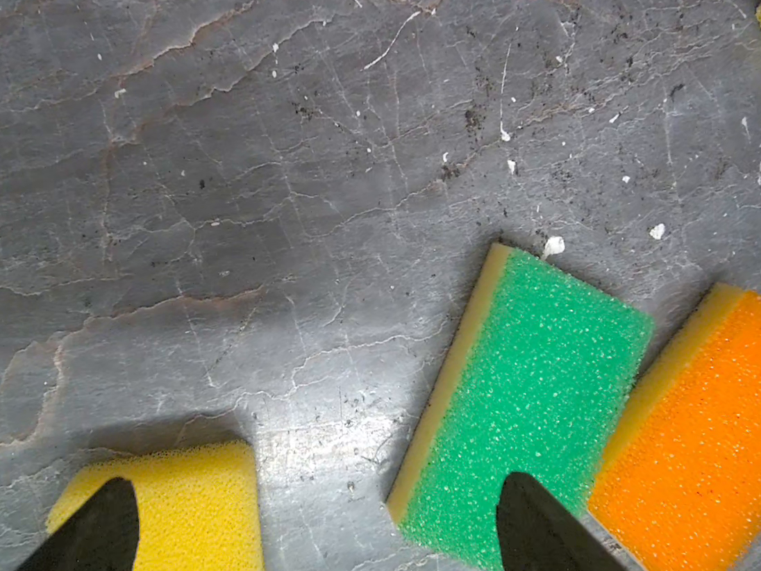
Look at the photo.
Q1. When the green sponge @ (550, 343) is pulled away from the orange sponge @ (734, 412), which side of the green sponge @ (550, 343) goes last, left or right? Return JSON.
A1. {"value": "right"}

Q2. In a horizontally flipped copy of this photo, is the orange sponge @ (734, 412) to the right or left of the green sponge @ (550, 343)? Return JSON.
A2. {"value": "left"}

